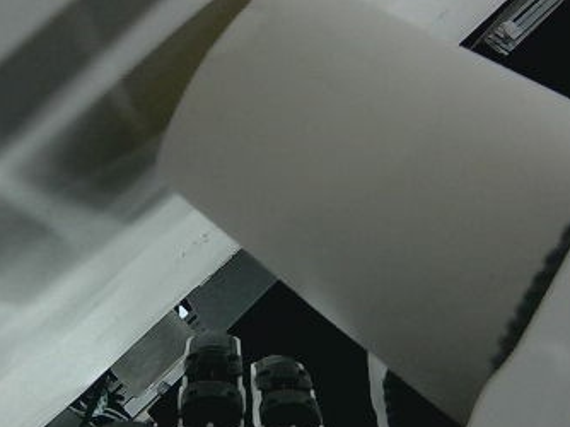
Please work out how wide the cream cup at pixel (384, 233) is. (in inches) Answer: 2.6in
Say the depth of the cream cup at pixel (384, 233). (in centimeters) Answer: 12.4cm
